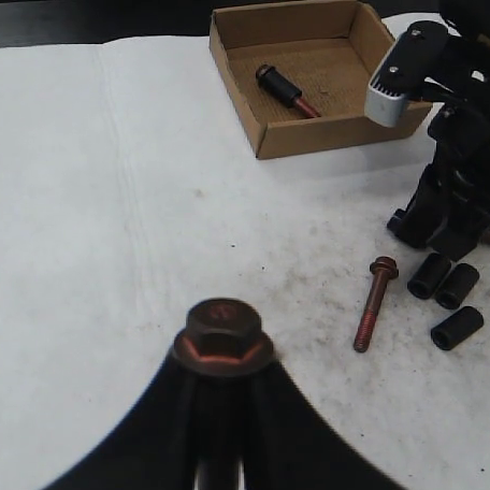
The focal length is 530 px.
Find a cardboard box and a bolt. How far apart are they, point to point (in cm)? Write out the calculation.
Cardboard box: pixel (328, 45), depth ≈ 54.4 cm
Bolt: pixel (385, 271), depth ≈ 38.5 cm
Offset in the image plane ≈ 21.9 cm
Depth offset = 54.4 − 38.5 = 15.9 cm
Straight-line distance = √(offset in the image plane² + depth offset²) = √(21.9² + 15.9²) = 27.1 cm
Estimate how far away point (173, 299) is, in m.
0.365
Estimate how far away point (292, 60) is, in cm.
52.4
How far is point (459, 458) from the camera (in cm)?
32.9
